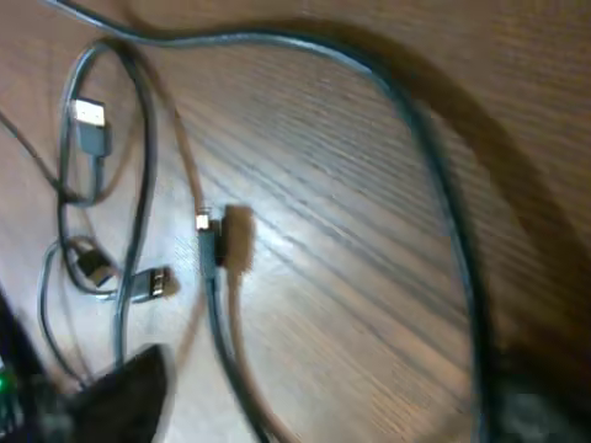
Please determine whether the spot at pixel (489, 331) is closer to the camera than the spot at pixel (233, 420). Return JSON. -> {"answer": true}
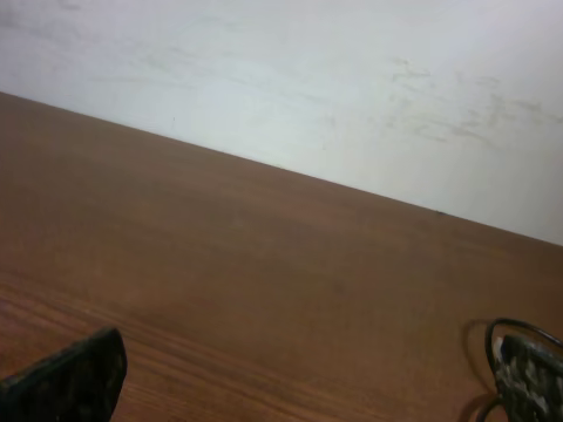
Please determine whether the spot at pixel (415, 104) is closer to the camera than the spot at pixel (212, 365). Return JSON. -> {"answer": false}
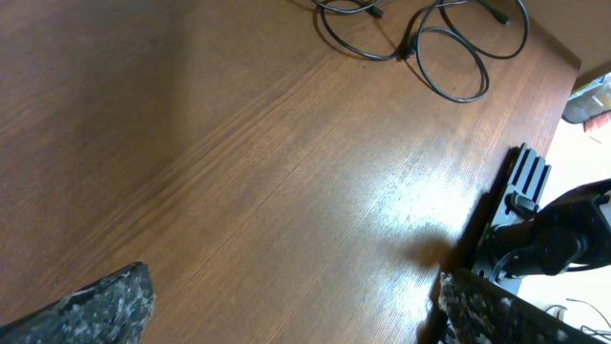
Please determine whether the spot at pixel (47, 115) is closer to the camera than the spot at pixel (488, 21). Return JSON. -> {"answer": true}
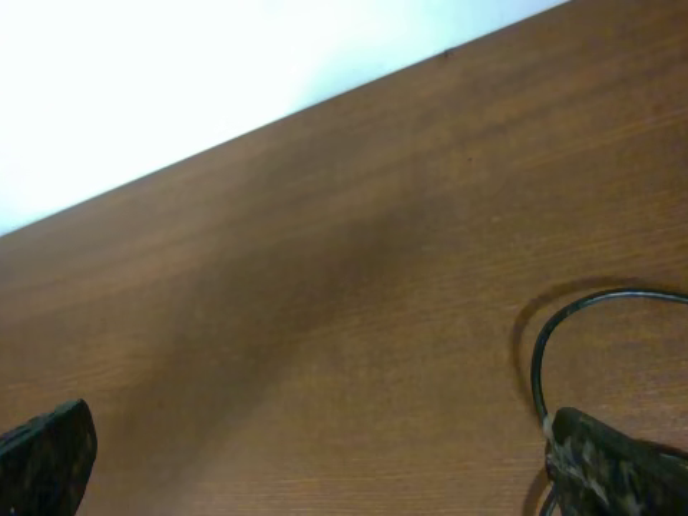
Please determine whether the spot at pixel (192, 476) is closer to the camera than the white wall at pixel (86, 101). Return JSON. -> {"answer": true}
